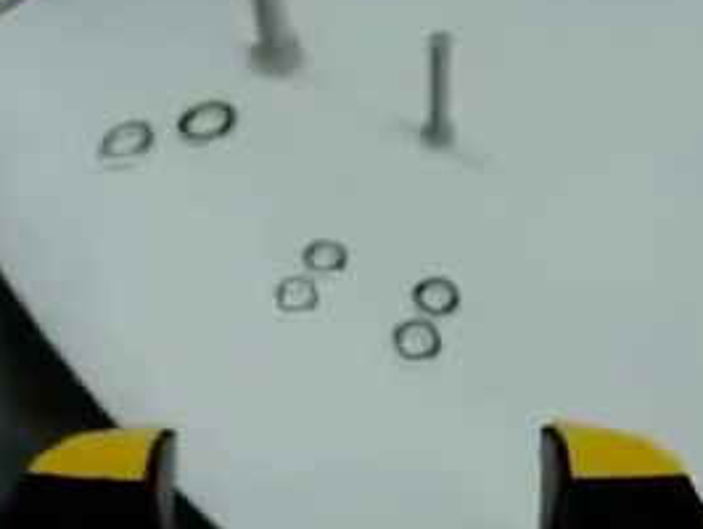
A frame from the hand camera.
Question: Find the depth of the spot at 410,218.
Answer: 0.252 m

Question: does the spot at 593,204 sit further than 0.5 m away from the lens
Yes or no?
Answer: no

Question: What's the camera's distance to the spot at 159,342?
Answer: 0.223 m

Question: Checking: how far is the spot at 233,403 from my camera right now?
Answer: 0.206 m

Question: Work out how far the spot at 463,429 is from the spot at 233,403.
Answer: 0.085 m

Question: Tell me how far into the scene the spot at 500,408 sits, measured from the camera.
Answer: 0.195 m

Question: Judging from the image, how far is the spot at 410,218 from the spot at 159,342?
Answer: 0.122 m

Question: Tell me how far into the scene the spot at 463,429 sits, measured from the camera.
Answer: 0.192 m

